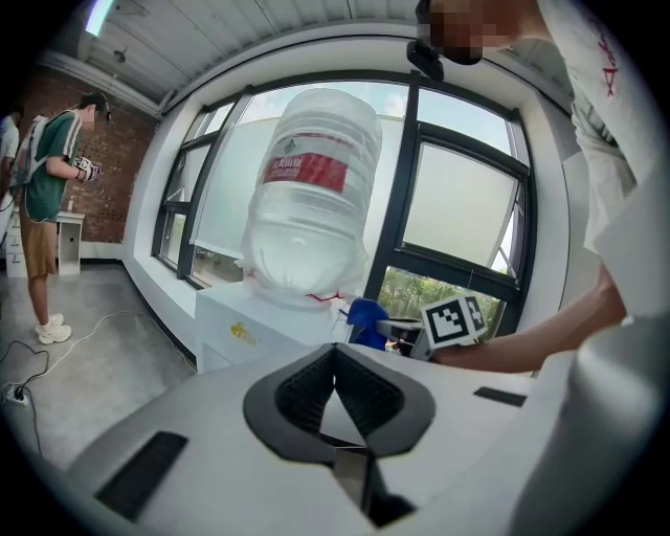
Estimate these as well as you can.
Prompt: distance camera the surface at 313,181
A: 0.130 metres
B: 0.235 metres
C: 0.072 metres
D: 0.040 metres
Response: B

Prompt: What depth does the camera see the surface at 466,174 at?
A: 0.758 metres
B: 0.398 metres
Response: A

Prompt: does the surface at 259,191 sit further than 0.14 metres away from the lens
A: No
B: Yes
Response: B

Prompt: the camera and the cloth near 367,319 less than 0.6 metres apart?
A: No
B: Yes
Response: B

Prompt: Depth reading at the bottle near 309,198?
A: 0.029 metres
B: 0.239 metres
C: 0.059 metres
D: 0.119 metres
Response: B

